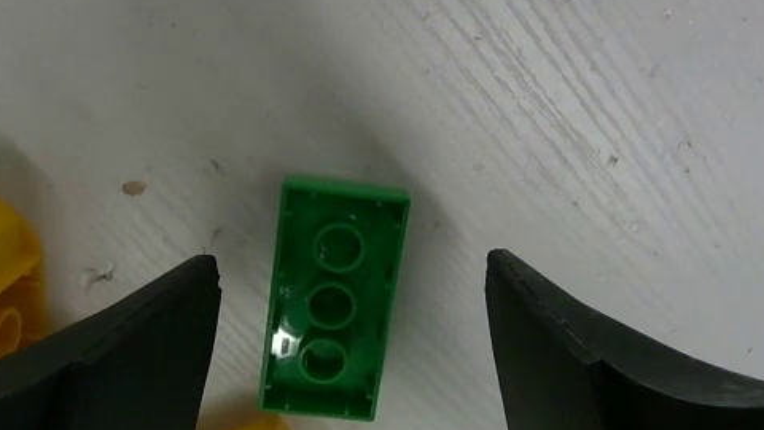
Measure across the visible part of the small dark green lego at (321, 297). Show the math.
Actual size ≈ 3.1 cm
Endpoints: (271, 291), (390, 306)
Size in pixels = √((390 − 271)² + (306 − 291)²) = 120 px
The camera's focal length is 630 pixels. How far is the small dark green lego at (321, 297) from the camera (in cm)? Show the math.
Distance = focal length × actual size ÷ size in pixels = 630 × 3.1 ÷ 120 = 16.3 cm
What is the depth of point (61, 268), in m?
0.167
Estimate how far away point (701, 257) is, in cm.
17.6
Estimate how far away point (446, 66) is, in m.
0.159
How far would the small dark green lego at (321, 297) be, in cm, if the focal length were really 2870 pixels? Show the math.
Distance = focal length × actual size ÷ size in pixels = 2870 × 3.1 ÷ 120 = 74.1 cm
